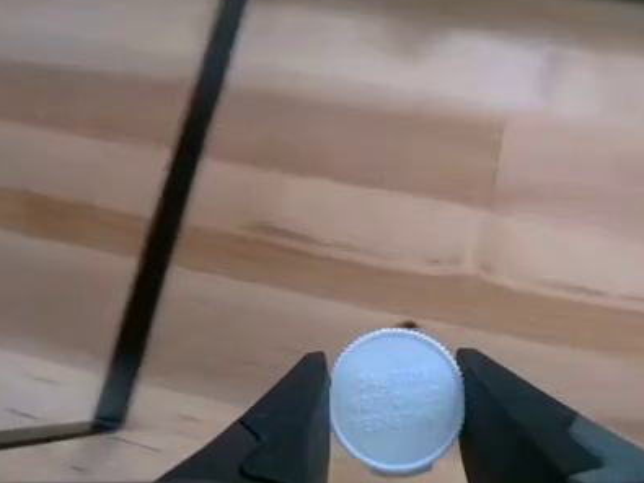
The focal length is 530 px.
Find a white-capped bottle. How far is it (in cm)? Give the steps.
Location: (398, 402)
Endpoints: (397, 328), (397, 475)
Span in the image = 475 − 328 = 147 px
Physical span ≈ 2.7 cm
Distance = focal length × physical span / span in the image = 530 × 2.7 / 147 = 9.7 cm
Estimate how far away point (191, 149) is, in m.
0.210
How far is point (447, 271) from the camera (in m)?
0.193
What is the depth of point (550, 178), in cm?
19.8
